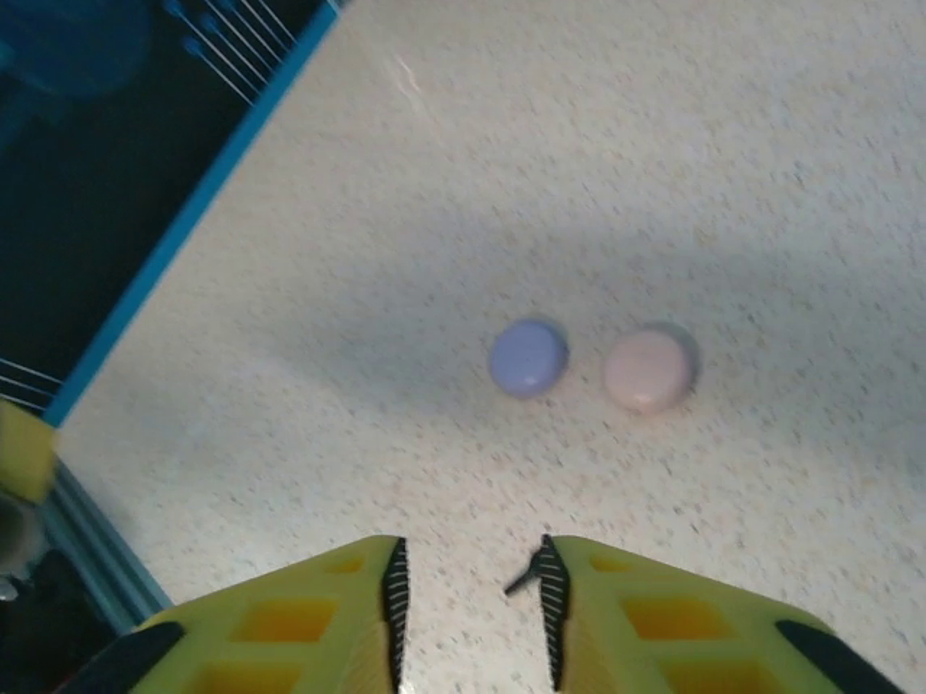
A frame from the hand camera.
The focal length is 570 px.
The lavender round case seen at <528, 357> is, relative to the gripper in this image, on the right.
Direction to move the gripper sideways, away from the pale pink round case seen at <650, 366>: left.
